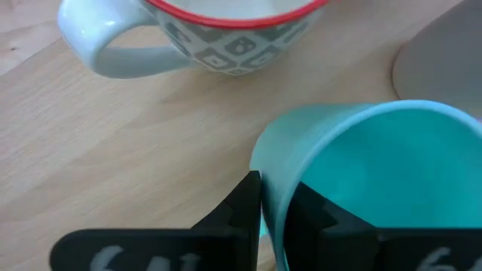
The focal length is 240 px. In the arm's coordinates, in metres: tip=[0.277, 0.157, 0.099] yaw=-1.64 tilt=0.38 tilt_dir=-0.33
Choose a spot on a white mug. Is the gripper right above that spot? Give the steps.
White mug: pixel (219, 34)
Where the gripper would land: (248, 167)
Error right in the picture: about -0.021 m
Error up in the picture: about 0.049 m
Picture right, in the arm's axes = (cos(yaw), sin(yaw)) = (cos(-1.64), sin(-1.64)) = (-0.069, -0.998)
Picture up, in the arm's axes = (-sin(yaw), cos(yaw)) = (0.998, -0.069)
Move = error right * picture right + error up * picture up = -0.021 * (-0.069, -0.998) + 0.049 * (0.998, -0.069) = (0.050, 0.018) m
Goal = tip + move = (0.277, 0.157) + (0.050, 0.018) = (0.327, 0.175) m
Distance to move = sqrt(0.050^2 + 0.018^2) = 0.053 m
Lined up (within 0.02 m)? 0.053 >= 0.02, so no
